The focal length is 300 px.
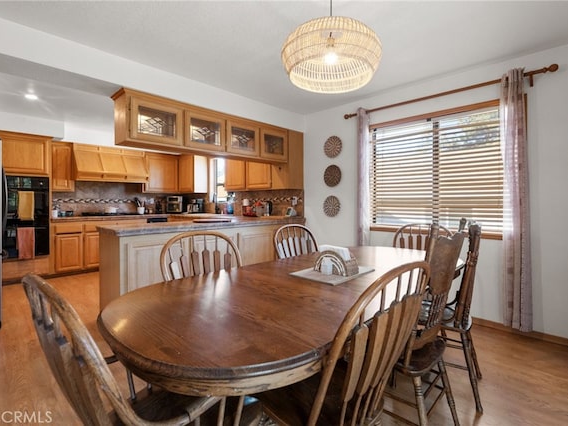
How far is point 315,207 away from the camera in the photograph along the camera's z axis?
420 centimetres

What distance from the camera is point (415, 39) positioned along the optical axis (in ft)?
7.59

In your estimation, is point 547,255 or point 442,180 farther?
point 442,180

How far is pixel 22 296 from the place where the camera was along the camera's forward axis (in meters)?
3.87

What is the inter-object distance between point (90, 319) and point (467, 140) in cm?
416

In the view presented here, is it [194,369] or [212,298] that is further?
[212,298]

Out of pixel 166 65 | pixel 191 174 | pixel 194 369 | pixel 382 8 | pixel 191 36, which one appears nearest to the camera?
pixel 194 369

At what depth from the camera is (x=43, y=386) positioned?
196 cm

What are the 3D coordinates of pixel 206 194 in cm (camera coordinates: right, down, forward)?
(-162, -39, 634)

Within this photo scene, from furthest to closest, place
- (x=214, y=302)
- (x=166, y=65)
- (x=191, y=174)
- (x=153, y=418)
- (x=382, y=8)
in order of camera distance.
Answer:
1. (x=191, y=174)
2. (x=166, y=65)
3. (x=382, y=8)
4. (x=214, y=302)
5. (x=153, y=418)

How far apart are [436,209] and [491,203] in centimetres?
49

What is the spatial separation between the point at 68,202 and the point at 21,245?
4.40ft

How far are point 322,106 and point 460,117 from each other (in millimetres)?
1674

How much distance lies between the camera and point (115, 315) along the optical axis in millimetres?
1090

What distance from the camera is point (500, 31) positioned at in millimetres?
2182

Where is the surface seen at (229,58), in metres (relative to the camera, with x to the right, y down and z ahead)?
(-0.48, -1.37, 2.67)

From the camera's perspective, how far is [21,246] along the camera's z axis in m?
4.35

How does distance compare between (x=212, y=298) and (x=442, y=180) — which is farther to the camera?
(x=442, y=180)

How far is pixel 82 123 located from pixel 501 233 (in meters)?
5.73

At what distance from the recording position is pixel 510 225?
8.25 ft

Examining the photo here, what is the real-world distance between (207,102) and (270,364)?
3.08 m

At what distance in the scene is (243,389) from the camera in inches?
29.8

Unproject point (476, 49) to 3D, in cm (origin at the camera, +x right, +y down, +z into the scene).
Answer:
(162, -137, 245)
